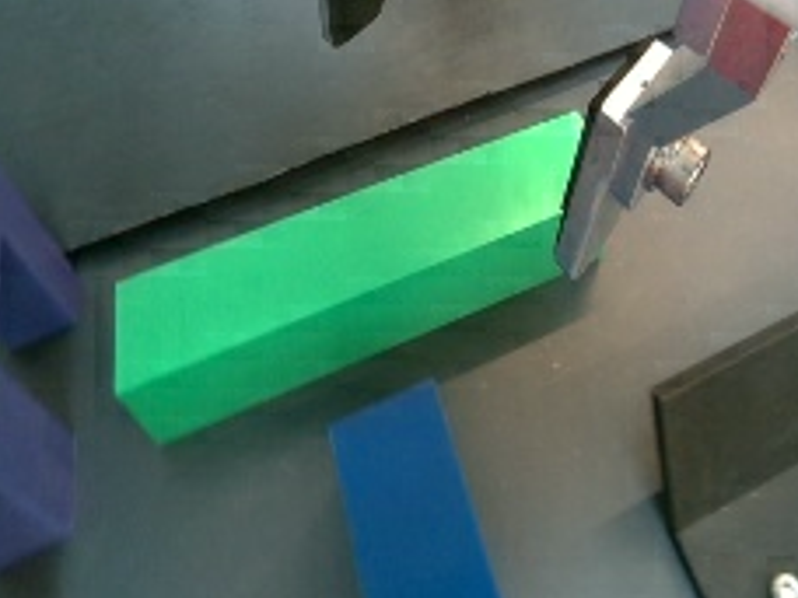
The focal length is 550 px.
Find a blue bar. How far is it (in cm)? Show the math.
Position in the image: (425, 575)
Endpoints: (356, 557), (474, 522)
Size in the image = sqrt((474 - 356)**2 + (557 - 522)**2) = 123 px
Physical size ~ 3.6 cm
Distance = focal length * physical size / size in the image = 550 * 3.6 / 123 = 16.1 cm
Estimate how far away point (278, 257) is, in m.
0.21
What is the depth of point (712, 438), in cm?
18.8
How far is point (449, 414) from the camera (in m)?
0.22
